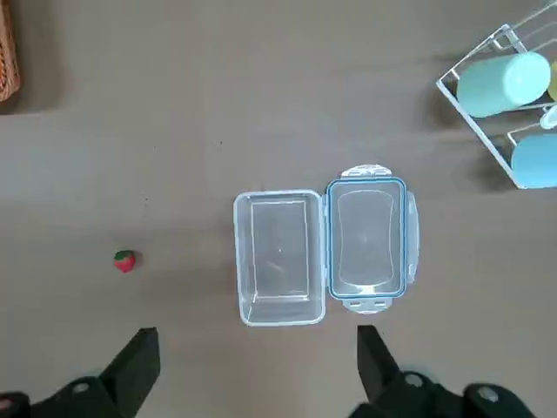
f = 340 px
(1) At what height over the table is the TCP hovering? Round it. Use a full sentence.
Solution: The fingertips are 40 cm off the table.
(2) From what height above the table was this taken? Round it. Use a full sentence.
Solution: The lens's height over the table is 55 cm.
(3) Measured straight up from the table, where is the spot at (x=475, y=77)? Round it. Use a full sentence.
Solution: Measured up from the table, the spot at (x=475, y=77) is at 11 cm.
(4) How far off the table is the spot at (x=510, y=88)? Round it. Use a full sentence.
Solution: Measured up from the table, the spot at (x=510, y=88) is at 16 cm.
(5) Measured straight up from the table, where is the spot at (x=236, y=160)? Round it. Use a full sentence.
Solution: The spot at (x=236, y=160) is 0 cm above the table.
